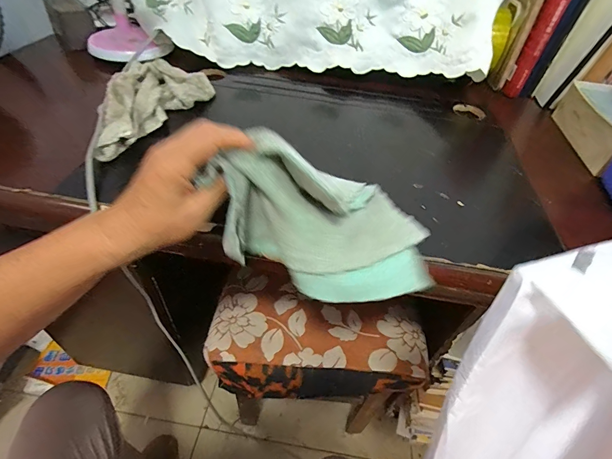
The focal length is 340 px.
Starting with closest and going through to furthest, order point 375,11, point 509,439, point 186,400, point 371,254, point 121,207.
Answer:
point 509,439 → point 121,207 → point 371,254 → point 375,11 → point 186,400

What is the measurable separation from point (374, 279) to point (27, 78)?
2.409 feet

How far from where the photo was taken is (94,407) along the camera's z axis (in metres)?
0.508

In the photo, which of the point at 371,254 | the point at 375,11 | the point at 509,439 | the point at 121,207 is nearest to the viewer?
the point at 509,439

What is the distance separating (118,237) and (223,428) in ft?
2.554

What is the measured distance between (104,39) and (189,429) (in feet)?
2.919

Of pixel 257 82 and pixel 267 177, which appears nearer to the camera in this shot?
pixel 267 177

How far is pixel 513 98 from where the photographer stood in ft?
2.060

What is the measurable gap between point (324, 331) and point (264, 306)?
0.114 meters

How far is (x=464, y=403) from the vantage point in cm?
20.5

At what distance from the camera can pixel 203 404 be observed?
884 millimetres

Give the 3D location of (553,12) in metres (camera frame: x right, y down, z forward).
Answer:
(0.386, -0.340, 0.527)

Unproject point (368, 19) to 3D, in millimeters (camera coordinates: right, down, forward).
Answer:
(106, -354, 569)

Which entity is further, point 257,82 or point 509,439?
point 257,82

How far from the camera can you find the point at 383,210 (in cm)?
36.1

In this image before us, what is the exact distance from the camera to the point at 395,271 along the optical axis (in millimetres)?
319

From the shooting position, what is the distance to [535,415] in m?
0.220

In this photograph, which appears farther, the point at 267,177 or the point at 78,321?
the point at 78,321

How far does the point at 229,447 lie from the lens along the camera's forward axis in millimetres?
838

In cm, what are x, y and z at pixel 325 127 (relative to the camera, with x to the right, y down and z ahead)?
(3.8, -19.9, 65.9)

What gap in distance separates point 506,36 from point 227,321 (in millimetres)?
705

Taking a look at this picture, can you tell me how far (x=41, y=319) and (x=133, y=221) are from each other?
12.0cm

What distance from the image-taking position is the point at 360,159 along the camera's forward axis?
658mm
